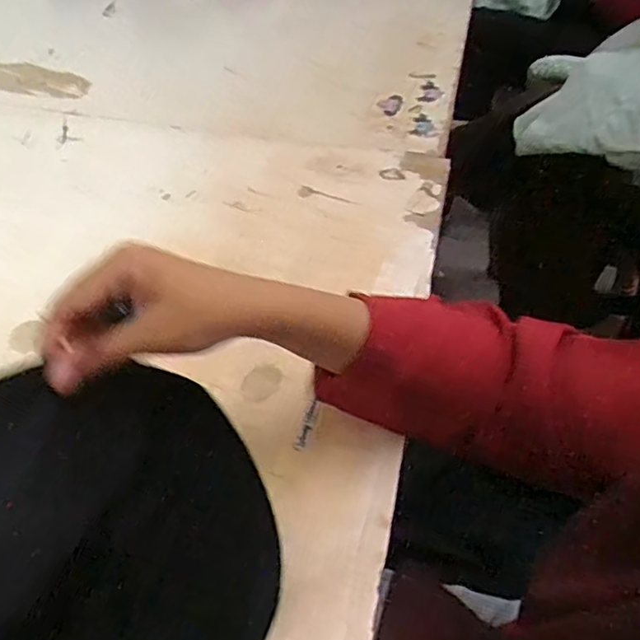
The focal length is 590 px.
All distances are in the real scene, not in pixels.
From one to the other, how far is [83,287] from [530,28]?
1207 mm

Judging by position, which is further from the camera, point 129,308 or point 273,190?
point 273,190

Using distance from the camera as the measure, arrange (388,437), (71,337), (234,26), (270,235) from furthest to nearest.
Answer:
(234,26), (270,235), (388,437), (71,337)

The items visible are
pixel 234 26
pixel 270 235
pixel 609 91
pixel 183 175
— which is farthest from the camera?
pixel 234 26

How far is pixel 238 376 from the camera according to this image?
479mm

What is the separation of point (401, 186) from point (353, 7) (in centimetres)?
55.9

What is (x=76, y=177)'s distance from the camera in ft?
2.256

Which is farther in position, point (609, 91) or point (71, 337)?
point (609, 91)

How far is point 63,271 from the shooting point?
1.919ft

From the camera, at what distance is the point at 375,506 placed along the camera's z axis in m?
0.411

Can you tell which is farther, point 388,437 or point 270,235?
point 270,235

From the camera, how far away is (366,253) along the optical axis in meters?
0.597

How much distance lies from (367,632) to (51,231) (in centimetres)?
51.6

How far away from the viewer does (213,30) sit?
103.8 cm

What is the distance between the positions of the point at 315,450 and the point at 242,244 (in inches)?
9.71

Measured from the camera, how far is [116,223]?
637mm

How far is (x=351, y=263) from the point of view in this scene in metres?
0.582

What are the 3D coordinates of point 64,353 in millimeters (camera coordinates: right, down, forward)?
(-125, 16, 282)

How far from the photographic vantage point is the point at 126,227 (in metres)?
0.628

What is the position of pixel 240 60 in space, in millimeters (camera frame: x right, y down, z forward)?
(-126, -413, 909)

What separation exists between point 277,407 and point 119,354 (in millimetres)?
190

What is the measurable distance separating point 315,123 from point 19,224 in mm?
382

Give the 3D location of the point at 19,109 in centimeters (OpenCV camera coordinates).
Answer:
(-43.1, -30.2, 79.9)
